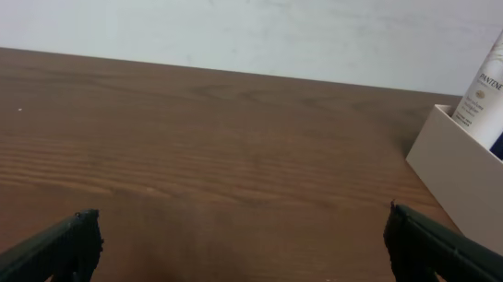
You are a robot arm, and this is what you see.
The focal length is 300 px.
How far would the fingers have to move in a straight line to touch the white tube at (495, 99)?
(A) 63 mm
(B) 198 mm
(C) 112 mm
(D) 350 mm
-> D
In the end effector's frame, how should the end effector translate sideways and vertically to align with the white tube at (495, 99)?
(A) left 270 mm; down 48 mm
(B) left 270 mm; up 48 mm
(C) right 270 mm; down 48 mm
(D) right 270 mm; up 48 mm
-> C
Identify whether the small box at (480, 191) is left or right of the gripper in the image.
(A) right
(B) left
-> A
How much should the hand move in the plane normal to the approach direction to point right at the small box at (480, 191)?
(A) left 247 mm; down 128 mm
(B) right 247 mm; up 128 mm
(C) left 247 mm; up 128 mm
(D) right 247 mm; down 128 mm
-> D
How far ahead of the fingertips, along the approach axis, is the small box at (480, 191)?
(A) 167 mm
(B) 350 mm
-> A
